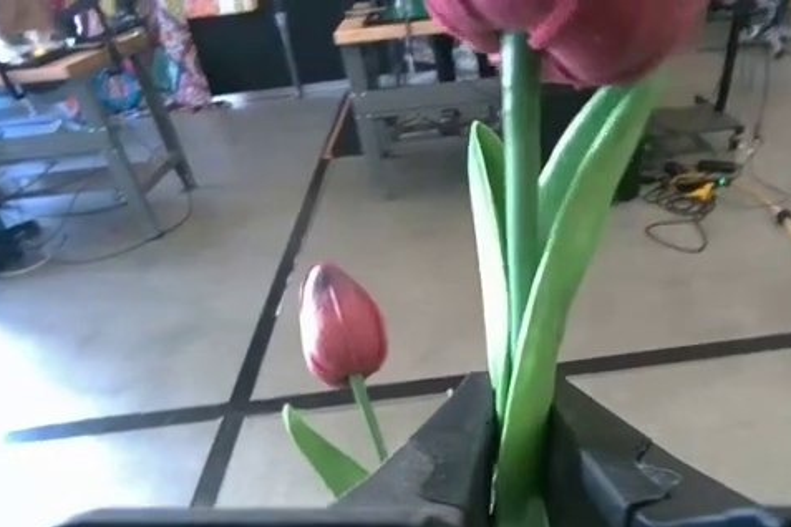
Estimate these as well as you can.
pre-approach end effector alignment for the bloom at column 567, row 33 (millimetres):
right 5 / up 66
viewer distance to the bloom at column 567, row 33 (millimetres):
77
